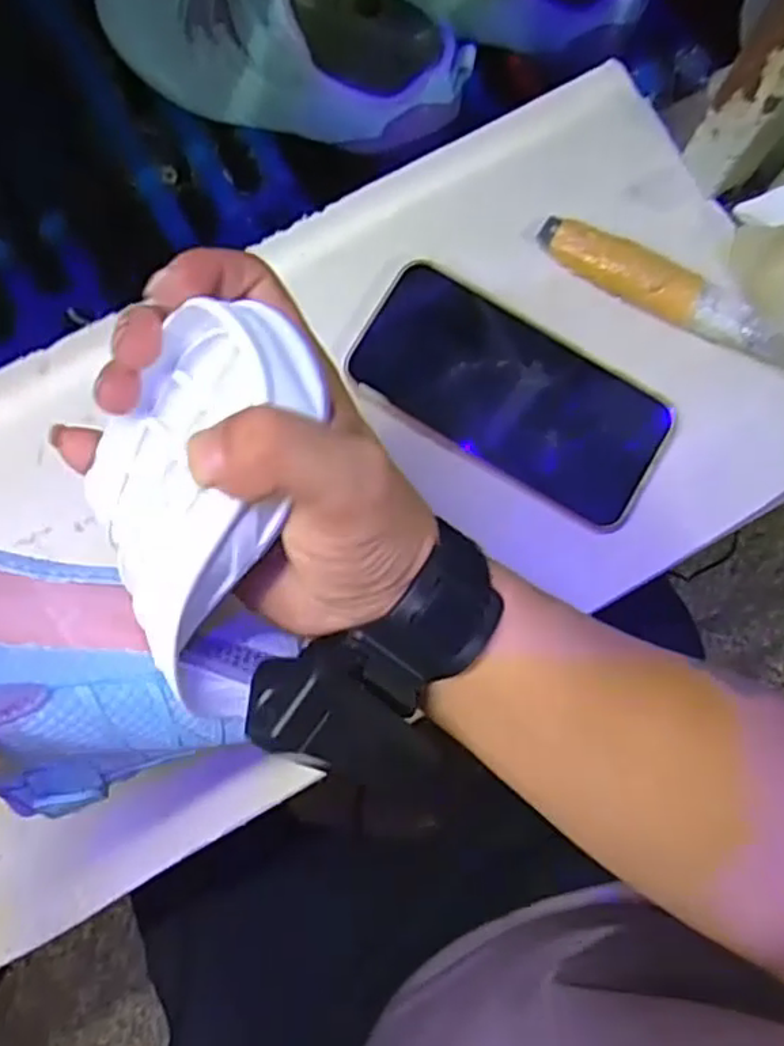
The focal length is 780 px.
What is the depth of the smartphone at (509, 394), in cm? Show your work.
Opposite edges: (372, 315), (646, 475)
True span parallel to the image plane: about 16.6 cm
Span in the image = sqrt((646 - 372)^2 + (475 - 315)^2) = 317 px
Depth = focal length * true span / span in the image = 780 * 16.6 / 317 = 40.8 cm
